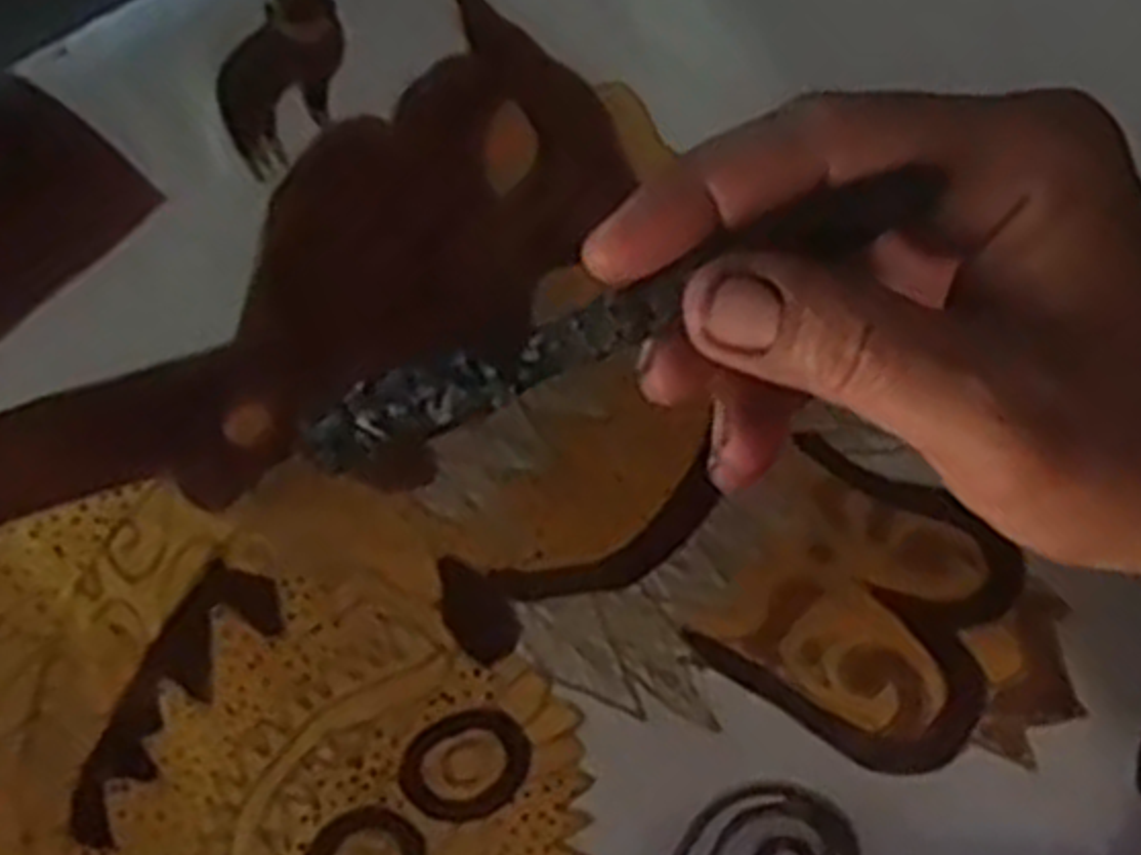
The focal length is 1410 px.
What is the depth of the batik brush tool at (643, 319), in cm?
28.8
